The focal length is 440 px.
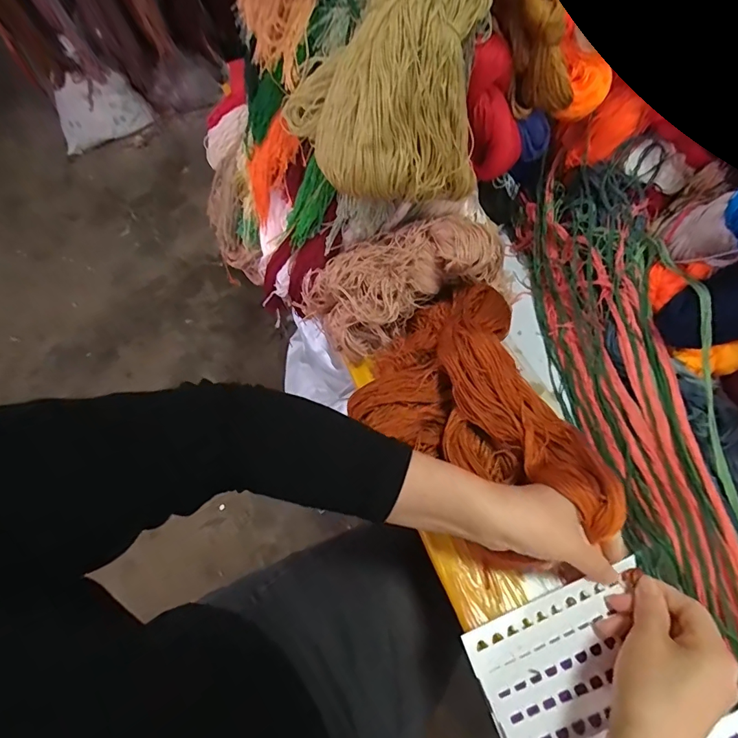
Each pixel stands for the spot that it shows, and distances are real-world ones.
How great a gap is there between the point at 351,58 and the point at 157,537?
108.6cm

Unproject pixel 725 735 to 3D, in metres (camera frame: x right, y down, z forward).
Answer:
(0.255, 0.263, 0.315)

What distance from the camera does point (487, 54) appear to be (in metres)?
0.420

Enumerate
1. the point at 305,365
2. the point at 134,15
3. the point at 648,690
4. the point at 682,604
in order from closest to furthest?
1. the point at 648,690
2. the point at 682,604
3. the point at 305,365
4. the point at 134,15

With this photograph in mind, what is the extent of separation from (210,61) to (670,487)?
8.594 ft

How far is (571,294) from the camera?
51.3 cm

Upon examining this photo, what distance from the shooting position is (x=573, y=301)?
20.03 inches

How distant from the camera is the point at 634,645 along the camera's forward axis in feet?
0.982

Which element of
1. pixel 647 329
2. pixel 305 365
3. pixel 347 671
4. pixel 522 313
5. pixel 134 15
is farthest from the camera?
pixel 134 15

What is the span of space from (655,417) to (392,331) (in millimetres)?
278

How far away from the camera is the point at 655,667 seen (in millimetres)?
284

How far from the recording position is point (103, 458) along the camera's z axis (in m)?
0.271

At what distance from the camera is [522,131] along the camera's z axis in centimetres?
48.1

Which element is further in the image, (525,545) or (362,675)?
(362,675)

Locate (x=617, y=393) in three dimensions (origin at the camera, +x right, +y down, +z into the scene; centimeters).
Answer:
(25.4, 2.5, 45.0)

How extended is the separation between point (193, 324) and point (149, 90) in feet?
5.018

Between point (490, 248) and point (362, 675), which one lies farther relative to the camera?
point (490, 248)

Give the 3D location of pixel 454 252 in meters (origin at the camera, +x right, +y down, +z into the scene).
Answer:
(0.090, -0.122, 0.461)

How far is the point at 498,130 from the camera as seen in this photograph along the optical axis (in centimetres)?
43.8

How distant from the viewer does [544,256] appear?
1.806 feet

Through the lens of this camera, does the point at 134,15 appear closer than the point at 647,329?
No

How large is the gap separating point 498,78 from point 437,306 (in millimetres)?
231

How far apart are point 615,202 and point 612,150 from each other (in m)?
0.067
